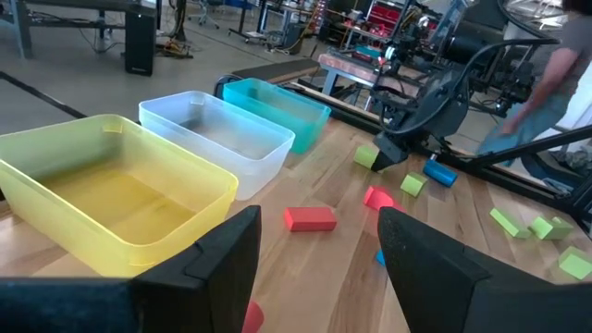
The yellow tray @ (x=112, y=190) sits 0.323 metres from the camera.
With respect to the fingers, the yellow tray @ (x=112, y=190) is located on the left.
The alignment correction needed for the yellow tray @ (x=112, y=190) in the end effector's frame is 0.213 metres left and 0.076 metres down.
